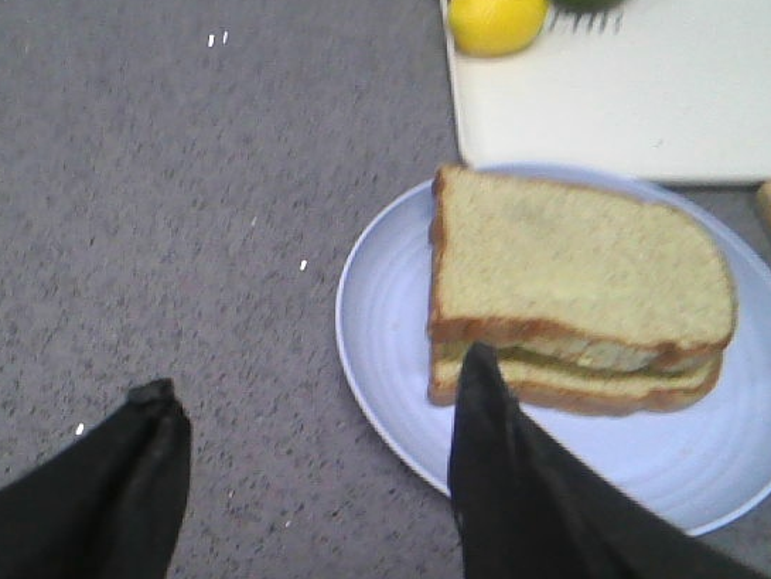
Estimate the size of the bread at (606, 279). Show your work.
Physical size ≈ 14.1 cm
Edges: (432, 251), (734, 301)
Size in pixels = √((734 − 432)² + (301 − 251)²) = 306 px
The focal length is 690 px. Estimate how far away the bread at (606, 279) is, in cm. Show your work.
Depth = focal length × physical size / size in pixels = 690 × 14.1 / 306 = 31.8 cm
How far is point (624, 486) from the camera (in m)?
0.322
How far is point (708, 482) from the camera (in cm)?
31.2
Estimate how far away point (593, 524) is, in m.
0.077
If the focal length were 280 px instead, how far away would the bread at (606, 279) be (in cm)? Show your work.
Depth = focal length × physical size / size in pixels = 280 × 14.1 / 306 = 12.9 cm
